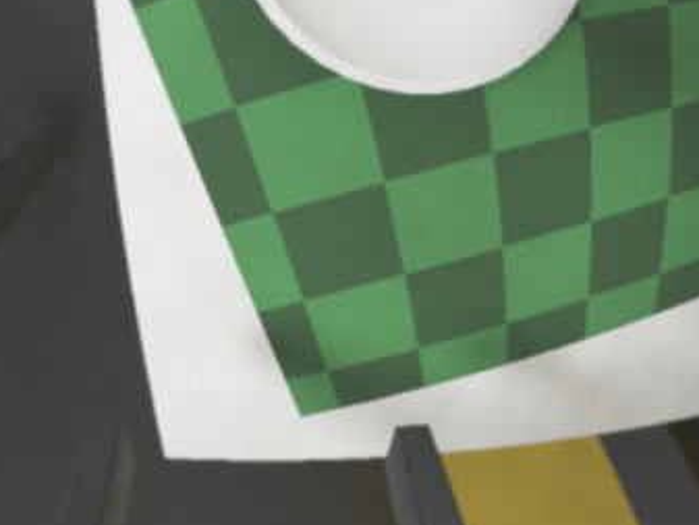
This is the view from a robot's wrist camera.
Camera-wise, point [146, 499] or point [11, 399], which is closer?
point [11, 399]
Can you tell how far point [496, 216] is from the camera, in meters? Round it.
0.2
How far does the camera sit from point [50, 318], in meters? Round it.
1.1
